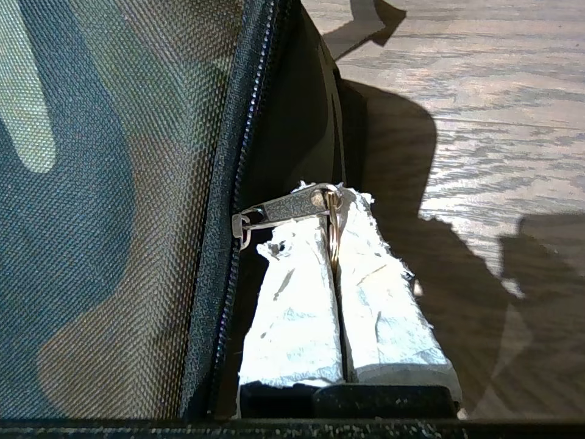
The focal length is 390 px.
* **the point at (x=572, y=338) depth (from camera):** 21 centimeters
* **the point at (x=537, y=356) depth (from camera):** 22 centimeters
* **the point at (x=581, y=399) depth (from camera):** 21 centimeters
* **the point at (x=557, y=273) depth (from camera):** 22 centimeters
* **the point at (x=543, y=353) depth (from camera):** 21 centimeters
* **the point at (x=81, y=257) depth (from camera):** 11 centimeters
